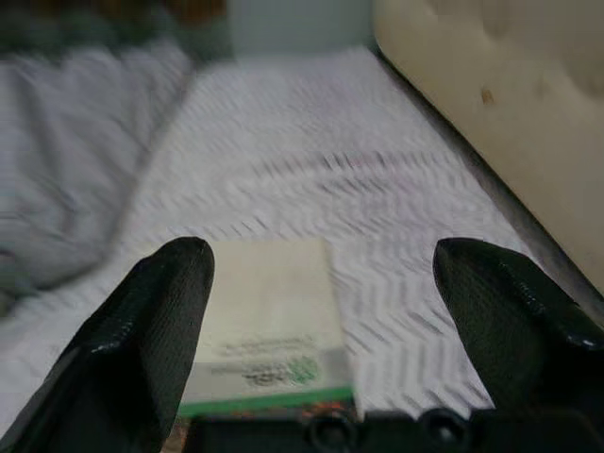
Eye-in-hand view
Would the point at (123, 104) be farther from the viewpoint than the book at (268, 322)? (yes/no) yes
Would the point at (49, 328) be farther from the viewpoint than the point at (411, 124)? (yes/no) no
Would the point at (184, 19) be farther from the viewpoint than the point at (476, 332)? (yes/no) yes
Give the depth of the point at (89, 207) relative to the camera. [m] 0.448 meters
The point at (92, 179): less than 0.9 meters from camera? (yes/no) yes
